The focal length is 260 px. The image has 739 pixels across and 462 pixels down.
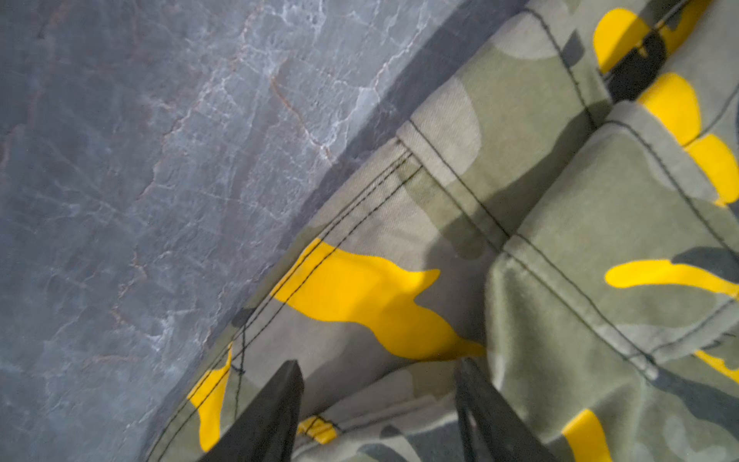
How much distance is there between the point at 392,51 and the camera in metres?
0.11

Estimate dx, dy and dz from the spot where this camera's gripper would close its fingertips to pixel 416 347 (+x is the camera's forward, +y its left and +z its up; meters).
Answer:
(0.040, -0.023, -0.007)

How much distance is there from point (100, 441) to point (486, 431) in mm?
233

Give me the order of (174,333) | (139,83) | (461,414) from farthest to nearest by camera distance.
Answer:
(174,333)
(139,83)
(461,414)

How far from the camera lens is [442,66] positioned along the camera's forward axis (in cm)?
10.8

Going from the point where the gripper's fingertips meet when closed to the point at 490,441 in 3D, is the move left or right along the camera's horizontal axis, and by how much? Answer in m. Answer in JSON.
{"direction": "right", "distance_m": 0.031}

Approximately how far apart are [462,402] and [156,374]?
0.17m

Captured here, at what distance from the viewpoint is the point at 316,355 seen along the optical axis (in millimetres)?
134

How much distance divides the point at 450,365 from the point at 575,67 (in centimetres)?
12.9

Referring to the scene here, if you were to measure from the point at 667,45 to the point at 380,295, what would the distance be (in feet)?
0.48

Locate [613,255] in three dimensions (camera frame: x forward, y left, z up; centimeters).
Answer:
(9.4, -8.7, -1.0)

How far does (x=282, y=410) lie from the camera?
0.246 feet

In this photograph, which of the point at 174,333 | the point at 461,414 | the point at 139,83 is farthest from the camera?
the point at 174,333

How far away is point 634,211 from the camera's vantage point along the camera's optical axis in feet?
0.30

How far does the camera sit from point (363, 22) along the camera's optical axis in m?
0.10

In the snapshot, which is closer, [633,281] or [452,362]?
[633,281]

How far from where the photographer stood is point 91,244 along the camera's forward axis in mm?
127

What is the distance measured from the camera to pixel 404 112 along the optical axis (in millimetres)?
113

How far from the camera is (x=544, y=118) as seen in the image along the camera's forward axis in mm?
100

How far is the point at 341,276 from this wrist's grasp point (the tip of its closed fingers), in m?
0.04

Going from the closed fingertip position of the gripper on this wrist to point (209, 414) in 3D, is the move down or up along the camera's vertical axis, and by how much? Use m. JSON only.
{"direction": "down", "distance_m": 0.044}

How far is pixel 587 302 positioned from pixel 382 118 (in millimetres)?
106

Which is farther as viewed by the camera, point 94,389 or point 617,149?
point 94,389

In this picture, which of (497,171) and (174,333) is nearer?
(497,171)

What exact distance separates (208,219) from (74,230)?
0.07 m

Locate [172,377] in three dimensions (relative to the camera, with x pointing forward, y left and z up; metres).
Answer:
(0.150, 0.116, -0.081)

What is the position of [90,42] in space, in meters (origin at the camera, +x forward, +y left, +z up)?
(0.104, 0.114, 0.069)
